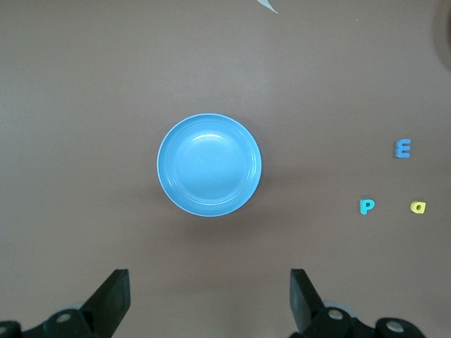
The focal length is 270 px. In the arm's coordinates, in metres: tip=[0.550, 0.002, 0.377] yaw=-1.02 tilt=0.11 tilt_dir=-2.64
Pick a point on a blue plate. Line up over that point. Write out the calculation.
Blue plate: pixel (208, 162)
Going straight down, the gripper lands at: (223, 166)
Offset right in the picture ~ -0.028 m
Offset up in the picture ~ 0.008 m
Picture right, in the arm's axes = (cos(yaw), sin(yaw)) = (cos(-1.02), sin(-1.02)) = (0.523, -0.852)
Picture up, in the arm's axes = (-sin(yaw), cos(yaw)) = (0.852, 0.523)
Move = offset right * picture right + offset up * picture up = -0.028 * (0.523, -0.852) + 0.008 * (0.852, 0.523) = (-0.008, 0.028) m
Goal = tip + move = (0.550, 0.002) + (-0.008, 0.028) = (0.542, 0.030) m
Distance to move = sqrt((-0.008)**2 + 0.028**2) = 0.029 m
Lined up to begin with (within 0.02 m)? 0.029 >= 0.02, so no
